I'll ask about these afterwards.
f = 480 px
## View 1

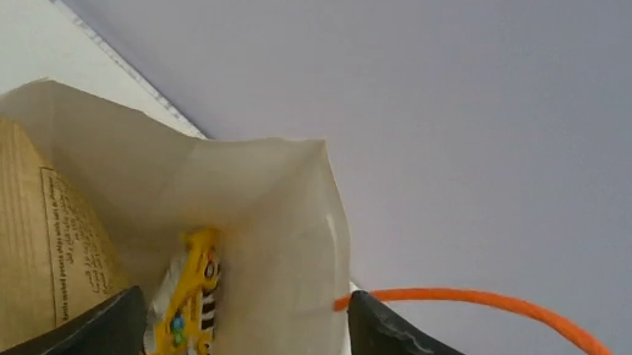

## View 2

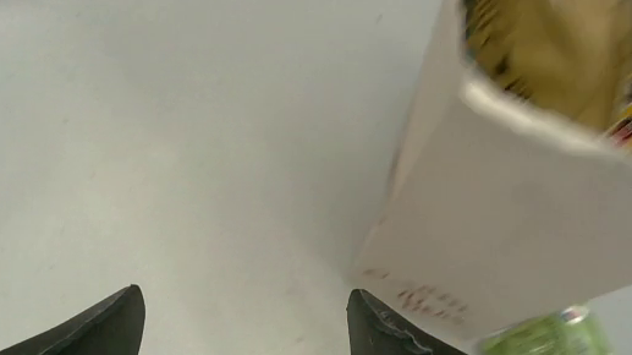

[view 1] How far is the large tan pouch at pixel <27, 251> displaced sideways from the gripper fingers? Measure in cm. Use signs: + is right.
-7.4
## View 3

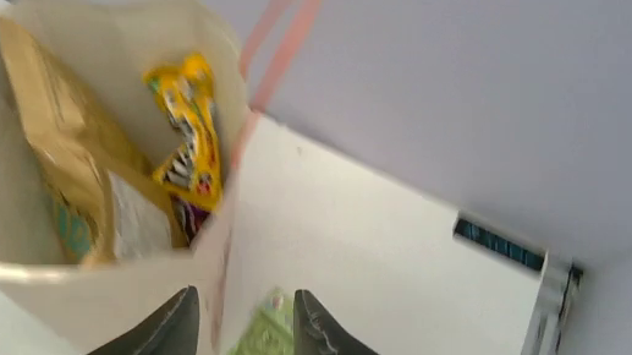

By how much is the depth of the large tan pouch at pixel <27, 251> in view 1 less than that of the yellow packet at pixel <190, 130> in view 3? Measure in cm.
21.6
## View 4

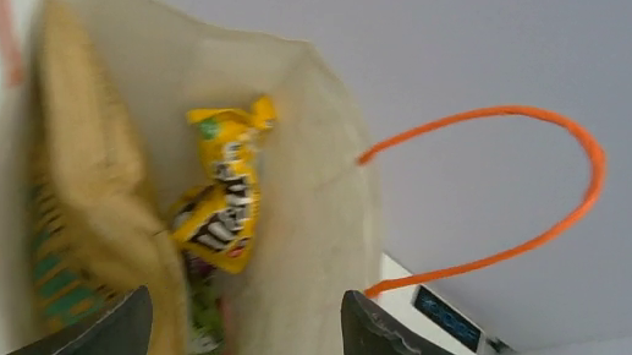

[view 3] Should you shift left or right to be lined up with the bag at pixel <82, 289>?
left
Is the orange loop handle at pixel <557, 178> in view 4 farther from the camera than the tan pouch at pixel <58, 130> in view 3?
yes
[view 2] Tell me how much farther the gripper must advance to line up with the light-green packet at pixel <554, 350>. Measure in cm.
9.0
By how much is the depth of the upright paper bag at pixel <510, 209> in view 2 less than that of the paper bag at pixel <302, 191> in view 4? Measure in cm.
9.1
